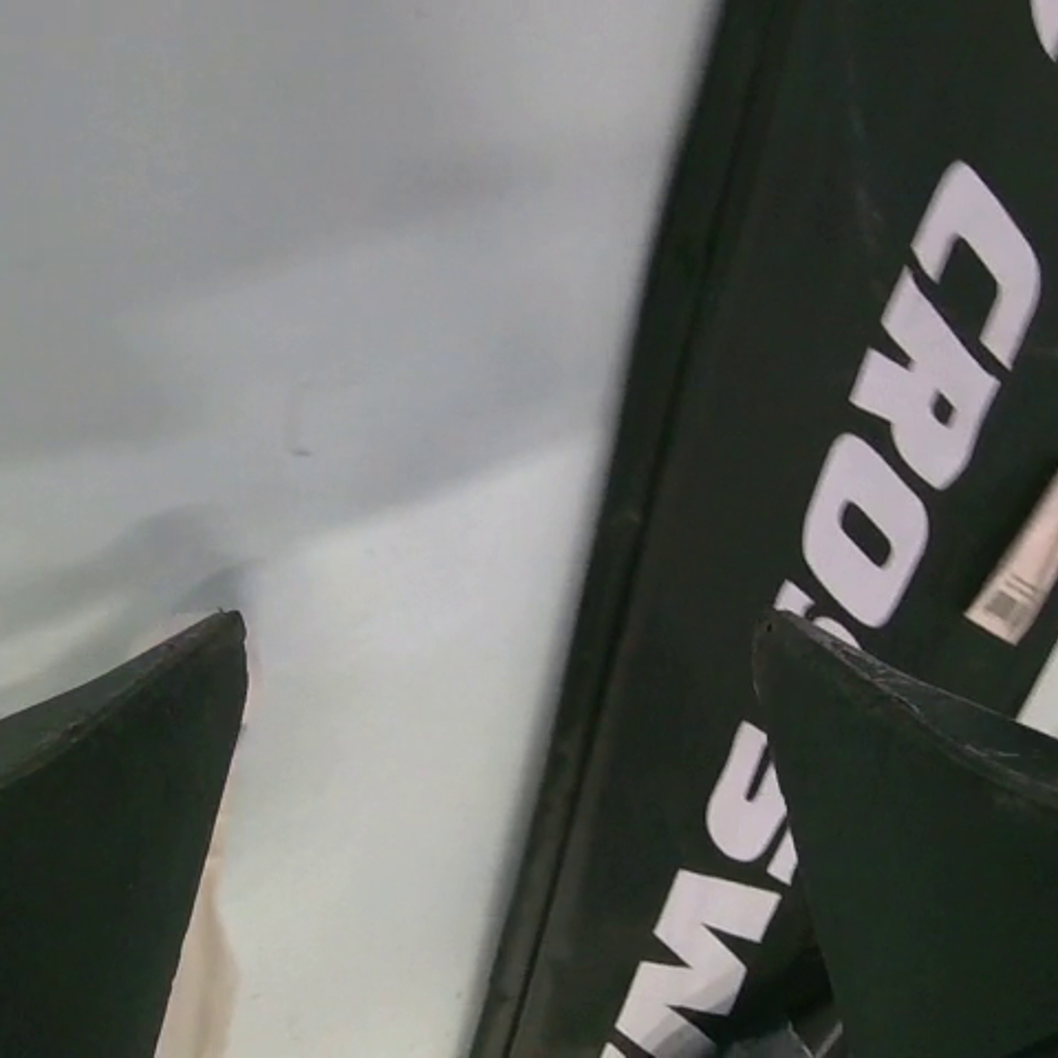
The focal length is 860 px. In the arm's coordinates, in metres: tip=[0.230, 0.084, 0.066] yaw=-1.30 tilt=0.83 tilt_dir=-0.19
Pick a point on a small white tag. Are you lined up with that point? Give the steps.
Small white tag: pixel (1003, 611)
Spot straight below the gripper: (394, 578)
Offset right in the picture ≈ 0.207 m
Offset up in the picture ≈ -0.029 m
Picture right, in the arm's axes = (cos(yaw), sin(yaw)) = (cos(-1.30), sin(-1.30)) = (0.267, -0.964)
Picture up, in the arm's axes = (-sin(yaw), cos(yaw)) = (0.964, 0.267)
Move = offset right * picture right + offset up * picture up = 0.207 * (0.267, -0.964) + (-0.029) * (0.964, 0.267) = (0.027, -0.207) m
New position = tip + move = (0.230, 0.084) + (0.027, -0.207) = (0.257, -0.123) m
Length of the move = sqrt(0.027^2 + (-0.207)^2) = 0.209 m
Lined up (within 0.02 m)? 0.209 >= 0.02, so no
